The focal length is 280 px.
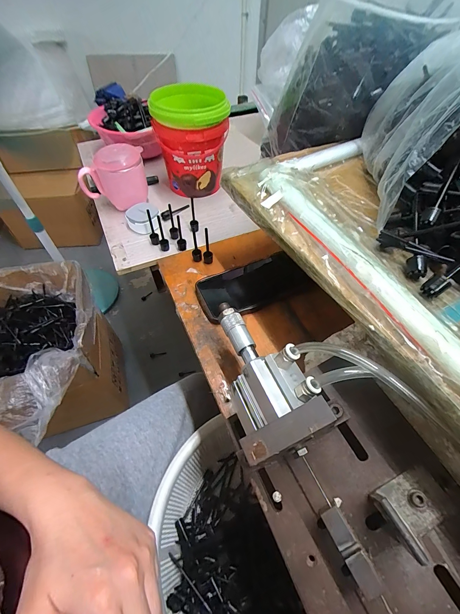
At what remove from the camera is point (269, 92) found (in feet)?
2.036

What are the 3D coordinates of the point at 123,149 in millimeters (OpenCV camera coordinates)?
(-180, -266, 465)

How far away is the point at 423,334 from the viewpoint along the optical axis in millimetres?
189

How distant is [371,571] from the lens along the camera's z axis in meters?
0.182

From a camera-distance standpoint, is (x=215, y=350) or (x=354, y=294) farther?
(x=215, y=350)

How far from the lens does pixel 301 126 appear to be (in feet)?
1.342

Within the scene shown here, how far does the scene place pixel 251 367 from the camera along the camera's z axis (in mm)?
238

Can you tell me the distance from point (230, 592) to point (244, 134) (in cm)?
94.2

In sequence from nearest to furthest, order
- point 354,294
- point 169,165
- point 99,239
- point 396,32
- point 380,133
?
point 354,294, point 380,133, point 396,32, point 169,165, point 99,239

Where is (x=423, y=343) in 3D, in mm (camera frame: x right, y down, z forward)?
(133, 25, 189)

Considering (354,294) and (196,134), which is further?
(196,134)

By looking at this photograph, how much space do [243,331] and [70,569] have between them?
215 mm

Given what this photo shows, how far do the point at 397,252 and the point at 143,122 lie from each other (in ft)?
1.883

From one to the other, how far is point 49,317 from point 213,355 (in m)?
0.692

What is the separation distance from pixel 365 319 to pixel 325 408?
0.247 ft

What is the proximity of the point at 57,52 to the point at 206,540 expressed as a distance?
5.152ft

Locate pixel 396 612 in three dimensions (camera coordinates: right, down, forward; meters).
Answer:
(0.116, 0.211, 0.191)

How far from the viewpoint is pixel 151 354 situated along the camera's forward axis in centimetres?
112.4

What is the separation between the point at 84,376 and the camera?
2.361 feet

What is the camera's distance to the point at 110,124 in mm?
589

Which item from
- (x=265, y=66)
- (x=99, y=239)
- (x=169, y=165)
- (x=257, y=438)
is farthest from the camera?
(x=99, y=239)

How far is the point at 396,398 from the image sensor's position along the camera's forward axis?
0.262 m

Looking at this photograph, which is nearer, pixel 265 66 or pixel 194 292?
pixel 194 292
